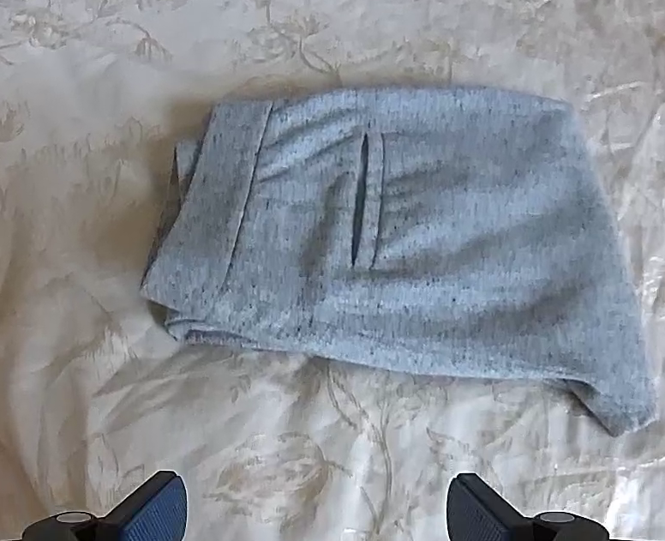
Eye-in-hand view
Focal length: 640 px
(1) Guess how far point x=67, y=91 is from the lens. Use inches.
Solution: 18.1
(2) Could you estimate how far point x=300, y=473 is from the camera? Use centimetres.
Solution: 30.7
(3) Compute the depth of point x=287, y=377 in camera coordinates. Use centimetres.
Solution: 34.0
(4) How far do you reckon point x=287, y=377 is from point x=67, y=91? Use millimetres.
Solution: 297
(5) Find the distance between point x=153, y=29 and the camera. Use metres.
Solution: 0.512
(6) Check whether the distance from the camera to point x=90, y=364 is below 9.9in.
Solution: no
